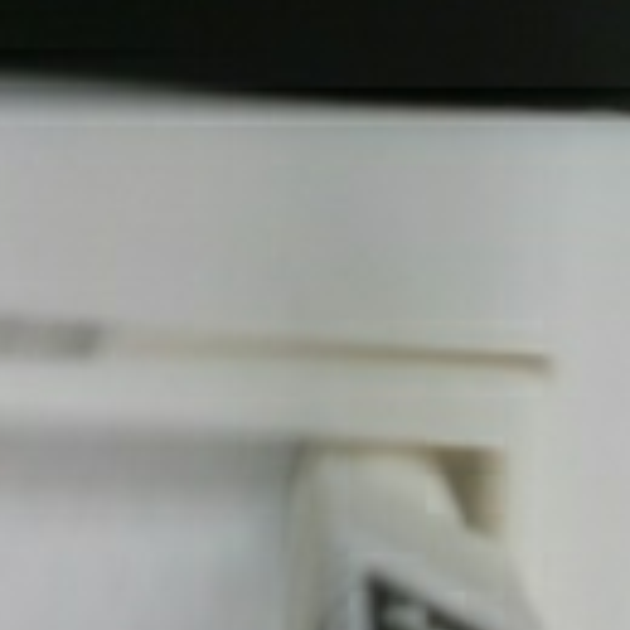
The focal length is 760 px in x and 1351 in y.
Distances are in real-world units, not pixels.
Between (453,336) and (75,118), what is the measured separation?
0.059m

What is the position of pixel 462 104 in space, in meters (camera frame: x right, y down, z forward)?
(0.027, -0.022, 0.142)

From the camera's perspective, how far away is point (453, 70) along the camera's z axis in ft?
0.463

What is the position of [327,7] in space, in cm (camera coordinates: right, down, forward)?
(0.2, -3.1, 14.0)

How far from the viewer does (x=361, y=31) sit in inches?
5.52

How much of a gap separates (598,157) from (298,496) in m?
0.062

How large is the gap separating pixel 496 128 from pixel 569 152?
0.44 inches

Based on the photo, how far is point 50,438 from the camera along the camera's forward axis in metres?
0.146

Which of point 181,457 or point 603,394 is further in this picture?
point 181,457

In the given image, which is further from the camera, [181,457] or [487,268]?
[181,457]

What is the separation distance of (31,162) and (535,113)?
87 millimetres

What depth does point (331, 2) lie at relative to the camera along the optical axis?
0.140 meters

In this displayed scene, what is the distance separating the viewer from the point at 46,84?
14.1 centimetres

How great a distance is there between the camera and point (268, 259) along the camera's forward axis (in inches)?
4.59

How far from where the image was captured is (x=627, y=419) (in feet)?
0.387

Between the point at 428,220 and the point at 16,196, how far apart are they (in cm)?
6.1

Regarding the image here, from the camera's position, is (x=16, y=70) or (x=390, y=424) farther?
(x=16, y=70)

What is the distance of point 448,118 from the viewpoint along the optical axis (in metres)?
0.114

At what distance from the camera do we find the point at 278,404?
0.119m

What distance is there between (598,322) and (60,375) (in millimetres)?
83

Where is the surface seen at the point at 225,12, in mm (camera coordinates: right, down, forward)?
(-16, -30, 140)
